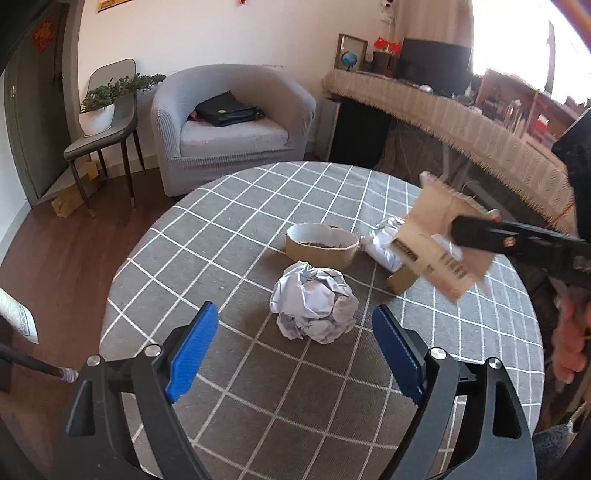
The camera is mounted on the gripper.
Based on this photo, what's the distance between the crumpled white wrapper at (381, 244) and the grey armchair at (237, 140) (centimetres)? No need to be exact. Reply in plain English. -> Straight-line distance, the crumpled white wrapper at (381, 244) to the grey armchair at (237, 140): 85 centimetres.
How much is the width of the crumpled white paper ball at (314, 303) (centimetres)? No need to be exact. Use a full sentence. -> The crumpled white paper ball at (314, 303) is roughly 5 centimetres across.
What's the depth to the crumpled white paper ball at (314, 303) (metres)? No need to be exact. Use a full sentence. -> From the viewpoint of this photo, the crumpled white paper ball at (314, 303) is 0.12 metres away.
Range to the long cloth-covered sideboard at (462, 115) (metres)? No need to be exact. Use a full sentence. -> The long cloth-covered sideboard at (462, 115) lies at roughly 0.57 metres from the camera.
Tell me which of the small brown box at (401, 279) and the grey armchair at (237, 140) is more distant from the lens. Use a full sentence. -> Seen from the camera, of the small brown box at (401, 279) and the grey armchair at (237, 140) the further one is the grey armchair.
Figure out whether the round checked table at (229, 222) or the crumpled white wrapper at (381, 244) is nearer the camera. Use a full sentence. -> Comparing how far the crumpled white wrapper at (381, 244) and the round checked table at (229, 222) are from the camera, the nearer is the crumpled white wrapper.
